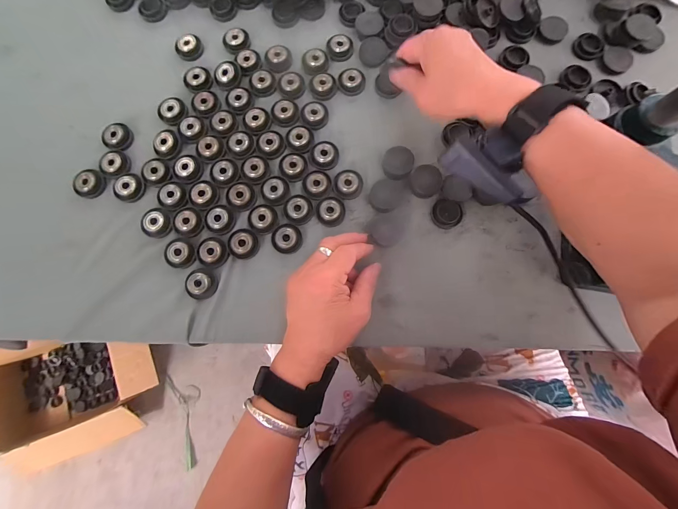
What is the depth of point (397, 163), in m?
0.315
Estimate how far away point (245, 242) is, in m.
0.304
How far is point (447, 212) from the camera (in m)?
0.306
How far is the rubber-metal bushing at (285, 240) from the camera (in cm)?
30.7
